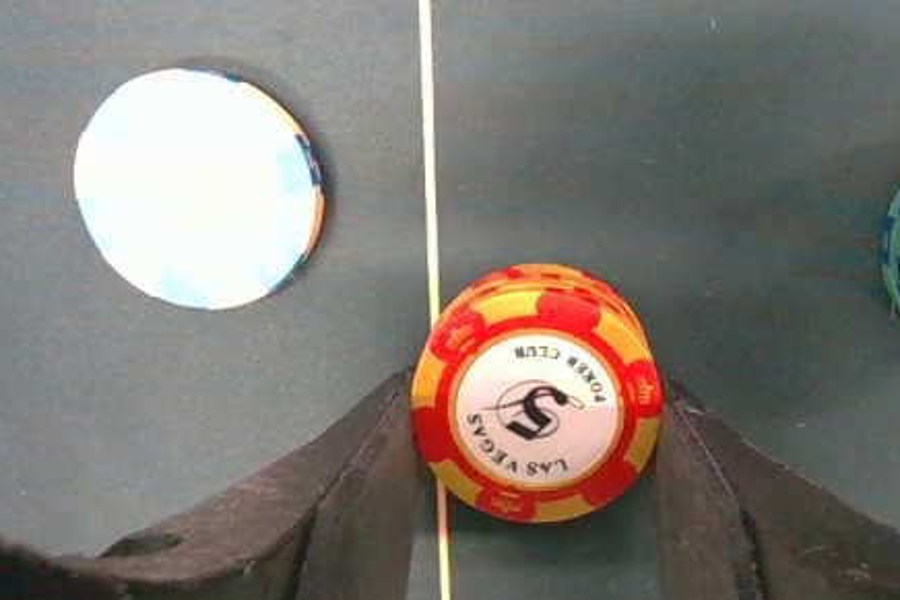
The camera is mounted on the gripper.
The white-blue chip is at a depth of 13 cm.
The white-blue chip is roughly 4 cm across.
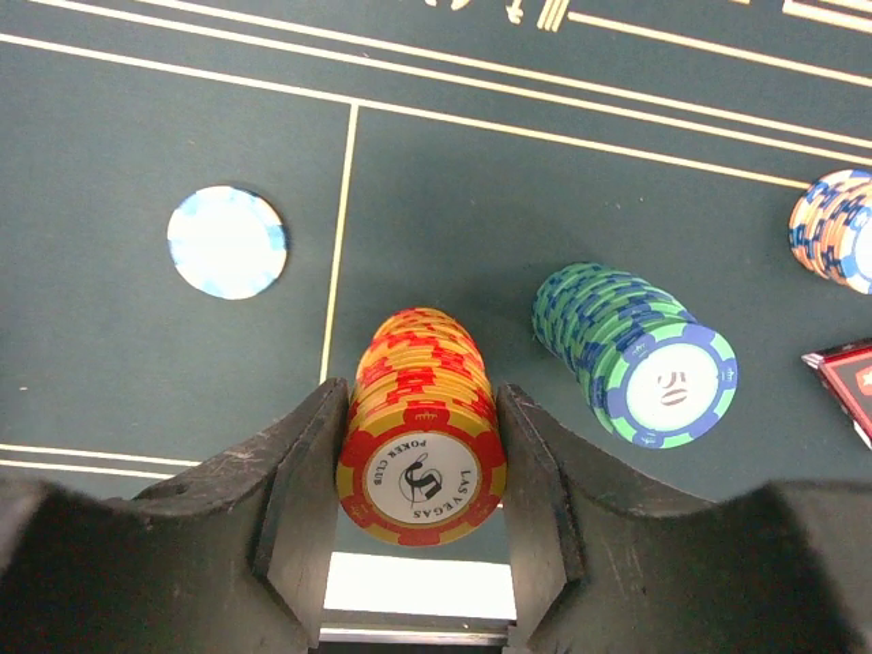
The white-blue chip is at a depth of 19 cm.
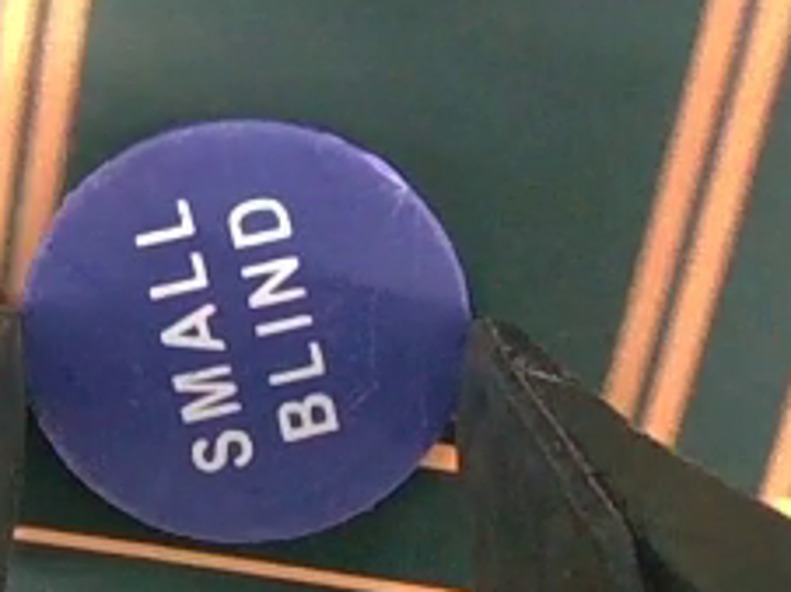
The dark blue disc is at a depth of 14 cm.
